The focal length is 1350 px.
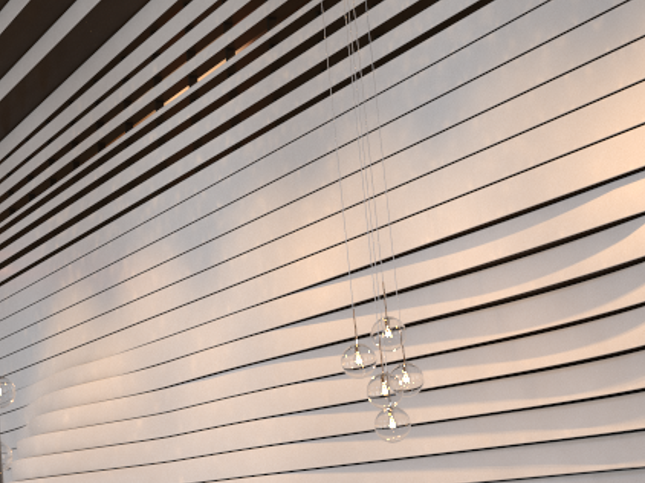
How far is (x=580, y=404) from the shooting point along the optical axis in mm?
6746

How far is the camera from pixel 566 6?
6176mm

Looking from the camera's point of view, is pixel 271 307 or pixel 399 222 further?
pixel 271 307

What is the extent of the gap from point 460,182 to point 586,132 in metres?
0.93

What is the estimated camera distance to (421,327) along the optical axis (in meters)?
7.39

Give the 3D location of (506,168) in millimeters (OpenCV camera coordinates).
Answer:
(883, -343, 6514)

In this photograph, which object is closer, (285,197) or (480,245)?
(480,245)

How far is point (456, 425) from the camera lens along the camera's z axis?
738cm

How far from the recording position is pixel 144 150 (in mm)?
10234

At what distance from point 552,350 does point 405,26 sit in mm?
1904

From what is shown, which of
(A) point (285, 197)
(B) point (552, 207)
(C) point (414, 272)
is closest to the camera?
(B) point (552, 207)

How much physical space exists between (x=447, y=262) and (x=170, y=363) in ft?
10.9

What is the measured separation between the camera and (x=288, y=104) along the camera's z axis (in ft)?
27.3

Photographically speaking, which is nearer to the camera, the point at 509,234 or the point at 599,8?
the point at 599,8

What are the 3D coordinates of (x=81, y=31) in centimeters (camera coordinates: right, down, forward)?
(-189, -164, 1071)

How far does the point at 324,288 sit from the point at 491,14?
6.78 ft

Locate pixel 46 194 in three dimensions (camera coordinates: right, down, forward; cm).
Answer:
(-245, -41, 1204)

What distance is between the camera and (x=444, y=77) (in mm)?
6954

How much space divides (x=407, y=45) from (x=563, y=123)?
54.7 inches

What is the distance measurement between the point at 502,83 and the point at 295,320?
232 centimetres

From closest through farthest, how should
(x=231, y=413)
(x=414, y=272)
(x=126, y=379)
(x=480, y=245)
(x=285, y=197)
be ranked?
(x=480, y=245), (x=414, y=272), (x=285, y=197), (x=231, y=413), (x=126, y=379)

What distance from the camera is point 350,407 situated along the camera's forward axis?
7.96m

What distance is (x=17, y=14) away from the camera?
35.2 feet
